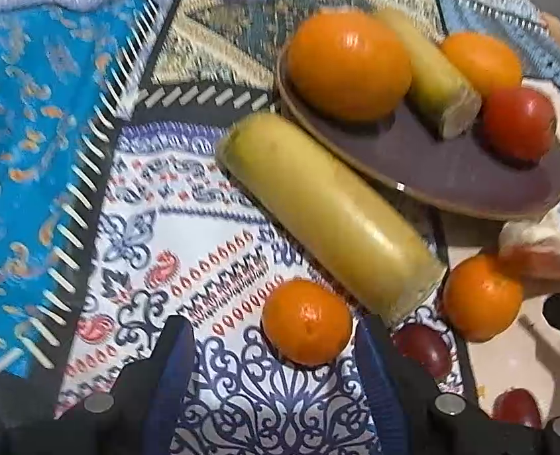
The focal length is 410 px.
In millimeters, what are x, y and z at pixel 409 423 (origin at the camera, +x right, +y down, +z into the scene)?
(25, 38, 70)

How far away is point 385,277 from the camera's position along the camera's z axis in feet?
0.493

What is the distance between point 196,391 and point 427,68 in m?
0.209

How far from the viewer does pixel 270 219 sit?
0.185 meters

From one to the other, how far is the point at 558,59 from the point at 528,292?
293 mm

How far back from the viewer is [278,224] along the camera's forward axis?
0.184m

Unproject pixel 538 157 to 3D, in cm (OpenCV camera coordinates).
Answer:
(15.4, -4.1, 20.5)

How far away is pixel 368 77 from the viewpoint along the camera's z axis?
0.183 m

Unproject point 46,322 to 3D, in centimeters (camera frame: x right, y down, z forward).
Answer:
(-9.2, 3.8, 13.9)

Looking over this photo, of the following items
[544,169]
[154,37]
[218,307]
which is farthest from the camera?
[154,37]

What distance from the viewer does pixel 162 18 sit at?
254 millimetres

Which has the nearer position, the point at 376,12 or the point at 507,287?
the point at 507,287

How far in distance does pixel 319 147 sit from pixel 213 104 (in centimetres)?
7.5

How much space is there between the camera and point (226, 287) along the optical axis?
16.3cm

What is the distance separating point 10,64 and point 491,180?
289 millimetres

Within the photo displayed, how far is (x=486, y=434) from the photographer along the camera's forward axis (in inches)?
2.48

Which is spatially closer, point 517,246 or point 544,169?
point 517,246

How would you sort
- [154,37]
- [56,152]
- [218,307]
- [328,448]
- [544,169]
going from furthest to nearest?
[154,37], [544,169], [56,152], [218,307], [328,448]

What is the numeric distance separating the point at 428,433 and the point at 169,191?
0.490 feet

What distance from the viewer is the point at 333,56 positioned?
181mm

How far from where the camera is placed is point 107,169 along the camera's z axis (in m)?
0.186

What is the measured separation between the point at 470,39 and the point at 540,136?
8.5cm

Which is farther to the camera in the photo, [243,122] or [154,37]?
[154,37]
